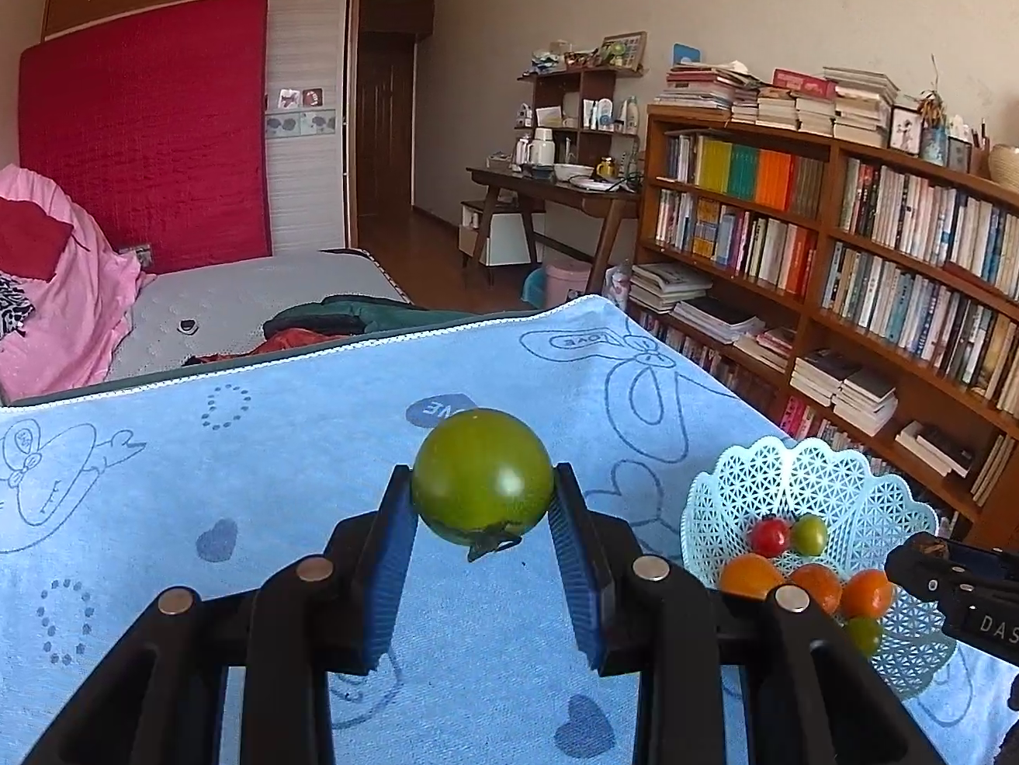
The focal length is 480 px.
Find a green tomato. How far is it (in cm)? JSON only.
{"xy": [482, 477], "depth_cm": 10.3}
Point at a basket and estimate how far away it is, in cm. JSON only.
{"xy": [830, 488], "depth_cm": 28.0}
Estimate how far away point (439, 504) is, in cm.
10.3
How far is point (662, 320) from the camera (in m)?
1.804
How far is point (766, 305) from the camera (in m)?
1.542
